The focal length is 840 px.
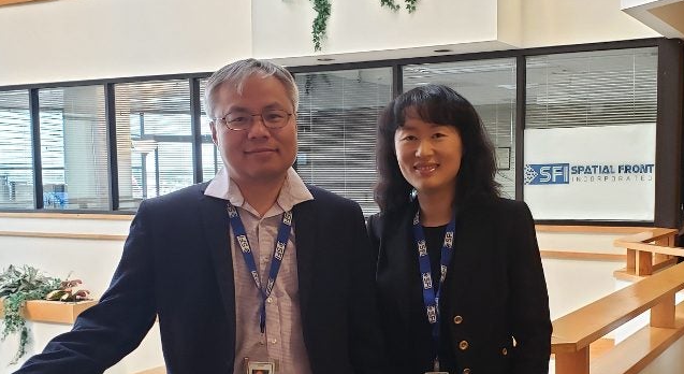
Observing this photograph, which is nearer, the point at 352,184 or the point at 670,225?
the point at 670,225

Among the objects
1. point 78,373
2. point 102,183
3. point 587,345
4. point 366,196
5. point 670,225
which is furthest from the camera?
point 102,183

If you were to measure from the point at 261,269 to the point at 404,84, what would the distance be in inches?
246

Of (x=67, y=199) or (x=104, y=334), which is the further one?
(x=67, y=199)

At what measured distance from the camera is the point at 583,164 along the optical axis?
7004 millimetres

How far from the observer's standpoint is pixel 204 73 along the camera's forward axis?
893 centimetres

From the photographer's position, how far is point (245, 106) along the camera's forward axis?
1.73 metres

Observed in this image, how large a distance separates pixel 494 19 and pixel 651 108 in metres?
1.45

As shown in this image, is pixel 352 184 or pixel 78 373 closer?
pixel 78 373

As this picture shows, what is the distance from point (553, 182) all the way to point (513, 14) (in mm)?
1455

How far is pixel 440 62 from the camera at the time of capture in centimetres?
758

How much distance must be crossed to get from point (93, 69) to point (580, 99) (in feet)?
18.0

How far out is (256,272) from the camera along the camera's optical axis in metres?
1.73

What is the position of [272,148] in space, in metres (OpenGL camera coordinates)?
(-0.14, 0.08, -1.73)

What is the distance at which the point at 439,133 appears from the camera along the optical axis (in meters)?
1.96

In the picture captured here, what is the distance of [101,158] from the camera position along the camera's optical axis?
385 inches

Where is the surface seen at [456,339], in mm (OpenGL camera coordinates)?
(265, -350, -1907)

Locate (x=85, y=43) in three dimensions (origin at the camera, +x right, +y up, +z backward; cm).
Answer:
(-287, 160, -966)

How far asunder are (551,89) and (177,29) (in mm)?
4073

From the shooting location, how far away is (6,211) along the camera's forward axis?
34.3 ft

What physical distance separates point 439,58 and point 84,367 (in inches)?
246

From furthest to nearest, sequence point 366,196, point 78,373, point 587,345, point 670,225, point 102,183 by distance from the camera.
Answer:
1. point 102,183
2. point 366,196
3. point 670,225
4. point 587,345
5. point 78,373

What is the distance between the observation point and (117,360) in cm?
178
